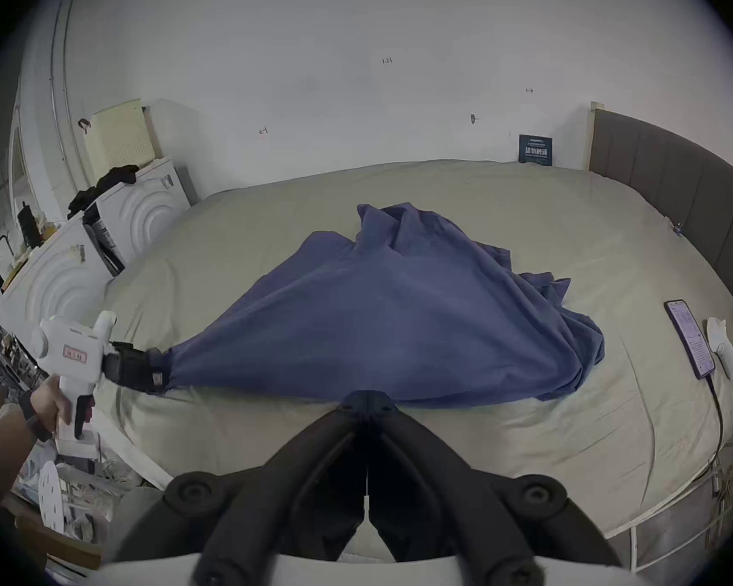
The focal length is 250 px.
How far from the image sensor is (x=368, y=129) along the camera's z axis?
0.929 metres

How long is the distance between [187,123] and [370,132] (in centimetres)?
108.3

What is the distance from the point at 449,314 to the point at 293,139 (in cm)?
113.8

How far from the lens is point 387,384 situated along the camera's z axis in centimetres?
23.5

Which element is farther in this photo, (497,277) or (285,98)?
(285,98)

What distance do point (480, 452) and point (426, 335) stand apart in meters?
0.138

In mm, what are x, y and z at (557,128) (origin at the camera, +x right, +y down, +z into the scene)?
(862, -739, 723)

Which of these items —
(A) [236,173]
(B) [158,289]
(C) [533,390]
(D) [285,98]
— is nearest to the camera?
(C) [533,390]

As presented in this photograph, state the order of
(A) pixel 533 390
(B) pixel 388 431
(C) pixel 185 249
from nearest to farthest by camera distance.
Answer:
(B) pixel 388 431 < (A) pixel 533 390 < (C) pixel 185 249

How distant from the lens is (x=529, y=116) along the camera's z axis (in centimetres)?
73.3

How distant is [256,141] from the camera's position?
40.07 inches

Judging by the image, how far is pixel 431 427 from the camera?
214 mm

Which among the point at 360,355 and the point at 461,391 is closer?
the point at 461,391

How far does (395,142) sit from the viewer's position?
0.951 meters

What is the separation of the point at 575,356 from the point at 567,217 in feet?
1.411

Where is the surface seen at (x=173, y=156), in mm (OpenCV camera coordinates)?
(-1235, -854, 1089)

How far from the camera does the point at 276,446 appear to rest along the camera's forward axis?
213mm

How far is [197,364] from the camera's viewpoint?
0.273m

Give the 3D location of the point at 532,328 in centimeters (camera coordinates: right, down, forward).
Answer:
(18.4, 4.1, 23.3)

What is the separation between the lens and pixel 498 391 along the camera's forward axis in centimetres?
21.4

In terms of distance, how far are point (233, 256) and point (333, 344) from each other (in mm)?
401

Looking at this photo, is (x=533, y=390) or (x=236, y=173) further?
(x=236, y=173)

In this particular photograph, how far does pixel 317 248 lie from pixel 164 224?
117.2 centimetres
